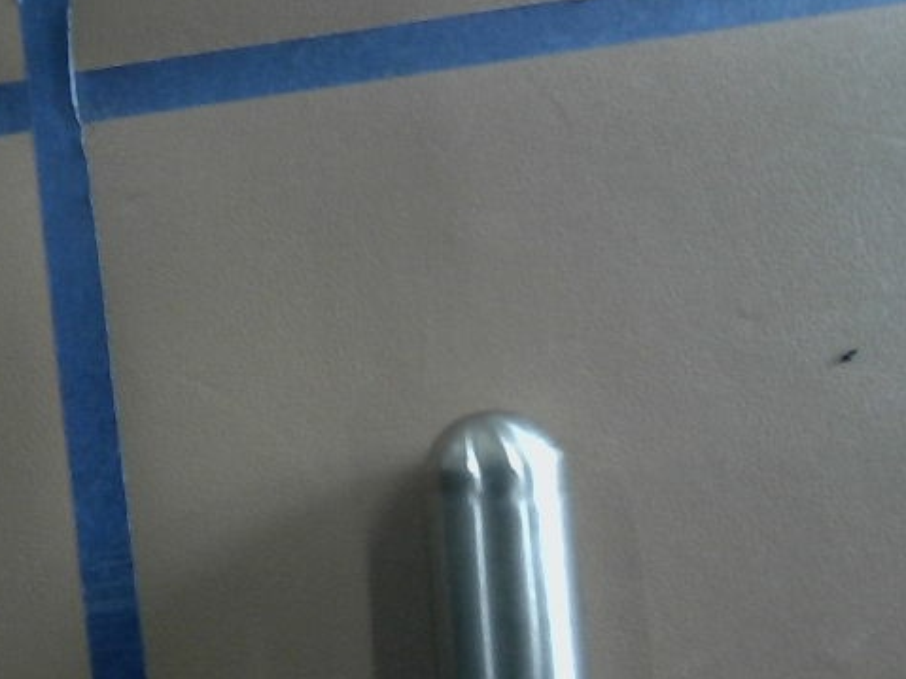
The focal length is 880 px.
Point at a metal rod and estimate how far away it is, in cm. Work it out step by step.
Location: (505, 572)
Edges: (440, 600), (573, 587)
Span in the image = √((573 - 440)² + (600 - 587)²) = 134 px
True span ≈ 2.3 cm
Depth = focal length · true span / span in the image = 880 · 2.3 / 134 = 15.1 cm
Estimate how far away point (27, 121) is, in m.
0.17
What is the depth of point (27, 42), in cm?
16.6
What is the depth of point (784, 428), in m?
0.16
